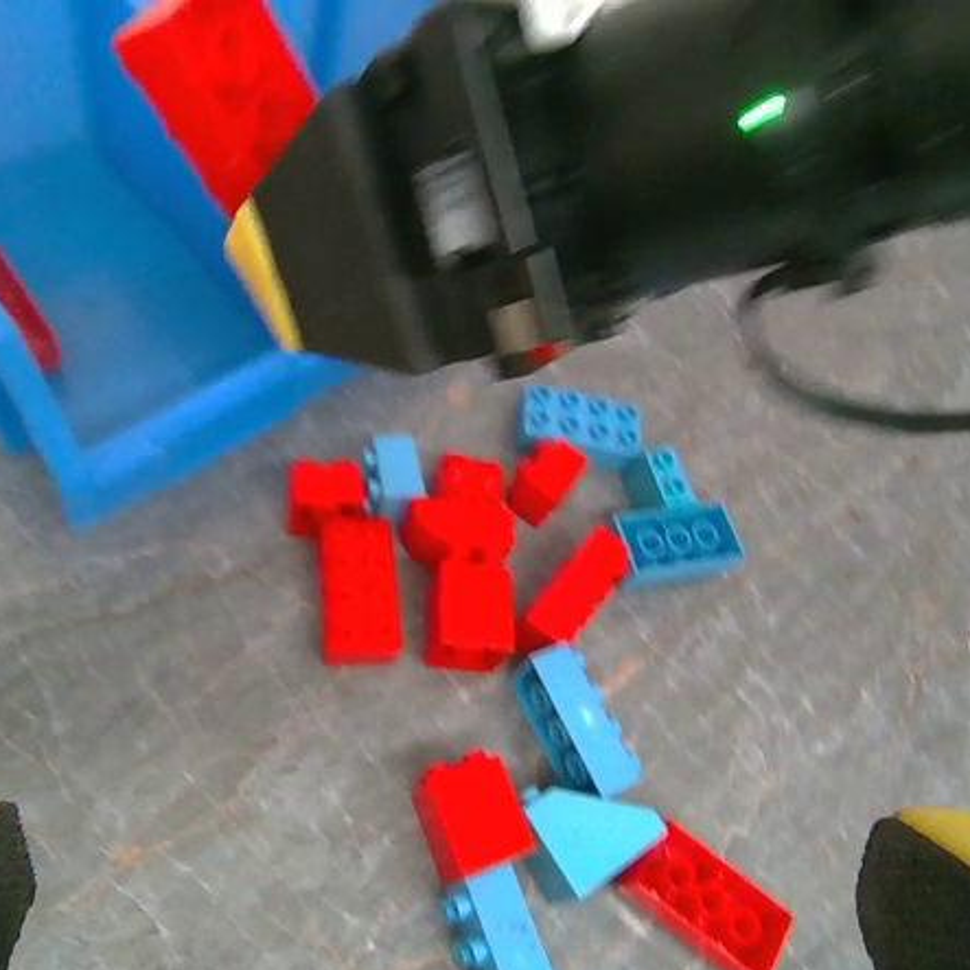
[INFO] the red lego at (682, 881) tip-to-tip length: 2.5 inches
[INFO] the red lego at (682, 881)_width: 1.4 inches
